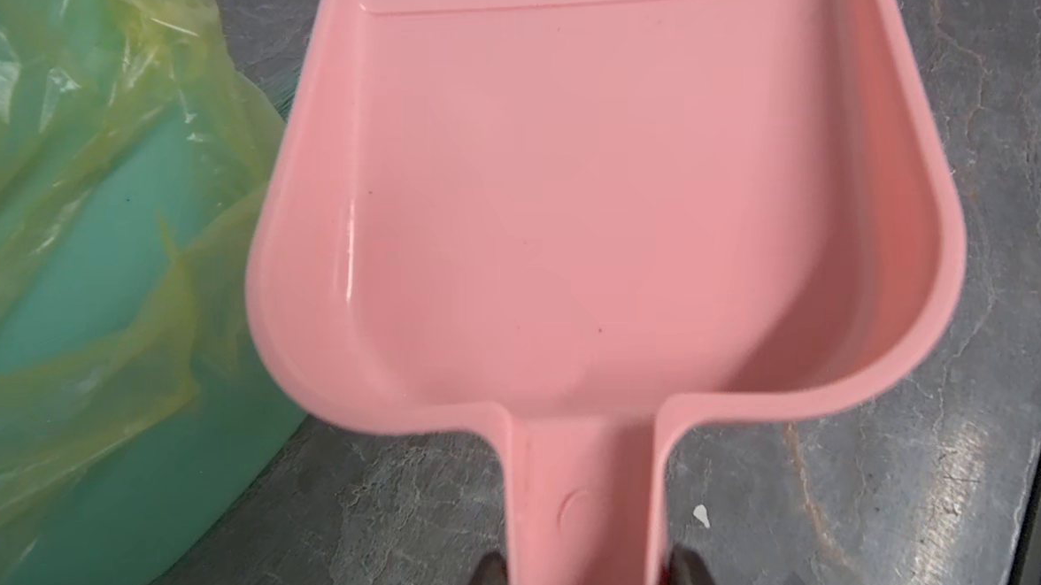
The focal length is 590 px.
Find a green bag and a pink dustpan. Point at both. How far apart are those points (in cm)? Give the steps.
Green bag: at (18, 409), depth ≈ 12.8 cm
Pink dustpan: at (613, 224), depth ≈ 14.2 cm
Offset in the image plane ≈ 13.5 cm
Depth offset = 14.2 - 12.8 = 1.4 cm
Total distance = √(offset in the image plane² + depth offset²) = √(13.5² + 1.4²) = 13.6 cm
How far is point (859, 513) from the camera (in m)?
0.30
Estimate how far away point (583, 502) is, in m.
0.09
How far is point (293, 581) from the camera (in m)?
0.29
